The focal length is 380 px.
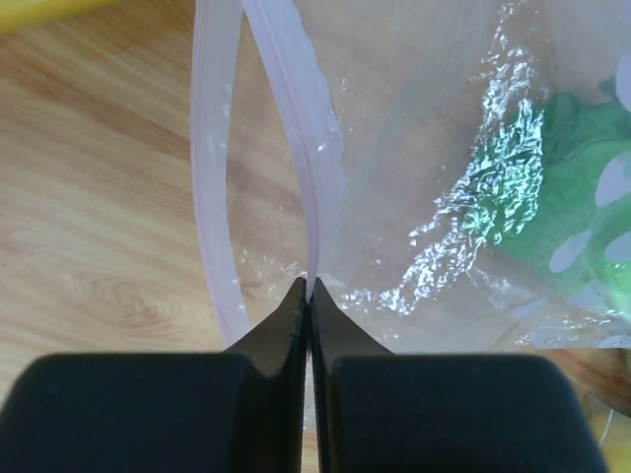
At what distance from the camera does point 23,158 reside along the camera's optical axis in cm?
20.3

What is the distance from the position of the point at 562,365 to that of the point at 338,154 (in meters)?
0.282

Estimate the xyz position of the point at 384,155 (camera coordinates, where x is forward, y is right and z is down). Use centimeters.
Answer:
(24.5, 4.7, -5.1)

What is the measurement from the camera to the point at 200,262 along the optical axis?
0.783 feet

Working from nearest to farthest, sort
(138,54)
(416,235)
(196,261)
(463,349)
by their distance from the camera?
(138,54) < (196,261) < (416,235) < (463,349)

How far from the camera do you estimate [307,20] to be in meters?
0.214

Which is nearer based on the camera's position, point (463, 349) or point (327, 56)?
point (327, 56)

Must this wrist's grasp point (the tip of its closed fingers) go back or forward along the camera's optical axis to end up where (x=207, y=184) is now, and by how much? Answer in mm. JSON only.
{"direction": "forward", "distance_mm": 80}

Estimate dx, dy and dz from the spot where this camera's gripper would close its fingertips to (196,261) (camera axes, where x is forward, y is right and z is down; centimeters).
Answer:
(8.9, -7.0, -0.4)

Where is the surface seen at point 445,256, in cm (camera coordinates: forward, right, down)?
(27.2, 9.5, 1.6)

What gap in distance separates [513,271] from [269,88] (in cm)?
21.7

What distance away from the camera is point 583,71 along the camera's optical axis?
0.250 m

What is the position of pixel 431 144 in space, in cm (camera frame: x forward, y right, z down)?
(24.9, 7.9, -5.9)

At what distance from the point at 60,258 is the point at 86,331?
0.048 meters

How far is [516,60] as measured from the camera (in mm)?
245

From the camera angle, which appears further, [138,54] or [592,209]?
[592,209]

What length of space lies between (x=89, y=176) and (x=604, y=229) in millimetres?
332

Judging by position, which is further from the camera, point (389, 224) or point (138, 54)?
point (389, 224)

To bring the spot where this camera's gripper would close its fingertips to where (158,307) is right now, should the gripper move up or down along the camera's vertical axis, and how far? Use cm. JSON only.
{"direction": "down", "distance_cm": 2.6}

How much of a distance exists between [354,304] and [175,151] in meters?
0.152

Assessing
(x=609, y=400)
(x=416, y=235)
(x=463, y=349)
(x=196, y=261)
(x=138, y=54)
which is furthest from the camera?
(x=609, y=400)

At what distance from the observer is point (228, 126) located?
22.3 centimetres

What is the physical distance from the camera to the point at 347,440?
0.106 feet

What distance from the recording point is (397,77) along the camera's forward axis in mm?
235

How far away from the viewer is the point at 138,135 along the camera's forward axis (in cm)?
21.3

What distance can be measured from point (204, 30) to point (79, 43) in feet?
0.212

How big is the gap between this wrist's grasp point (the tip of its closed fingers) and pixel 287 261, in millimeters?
104
